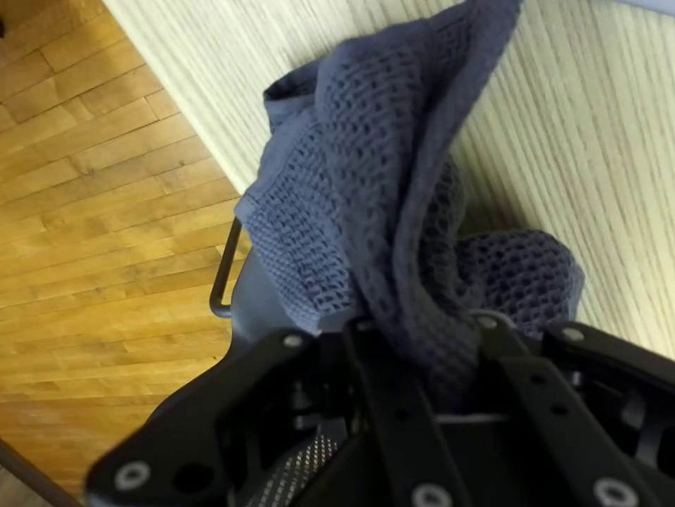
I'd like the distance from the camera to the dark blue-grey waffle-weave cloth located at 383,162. 4.9 in.
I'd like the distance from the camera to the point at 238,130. 9.7 in.
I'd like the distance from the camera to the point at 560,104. 8.2 in.
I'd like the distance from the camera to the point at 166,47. 8.9 in.
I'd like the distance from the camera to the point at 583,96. 8.0 in.
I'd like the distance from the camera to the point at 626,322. 10.6 in.
